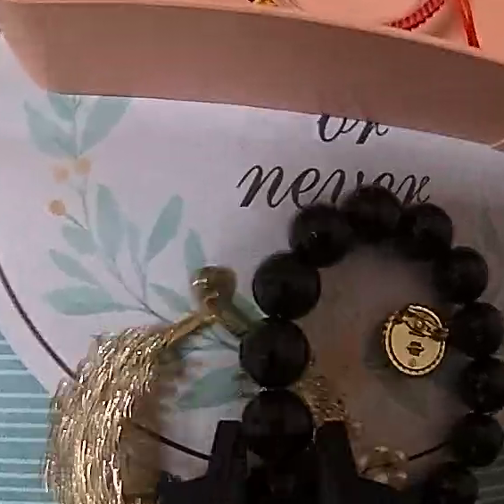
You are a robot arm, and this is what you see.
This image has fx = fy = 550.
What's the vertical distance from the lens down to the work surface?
about 13.4 centimeters

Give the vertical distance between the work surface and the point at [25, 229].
about 0.0 centimeters

